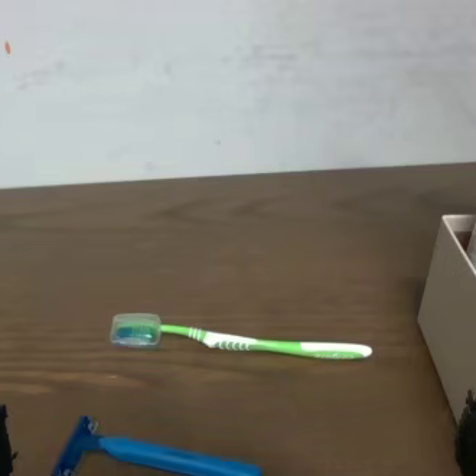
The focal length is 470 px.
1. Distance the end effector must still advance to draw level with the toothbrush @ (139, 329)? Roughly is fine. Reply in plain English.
Estimated 9 in.
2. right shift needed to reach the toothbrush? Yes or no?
No.
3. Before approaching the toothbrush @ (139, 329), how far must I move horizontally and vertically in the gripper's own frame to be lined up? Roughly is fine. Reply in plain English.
Shift 2 in to the left and 5 in down.
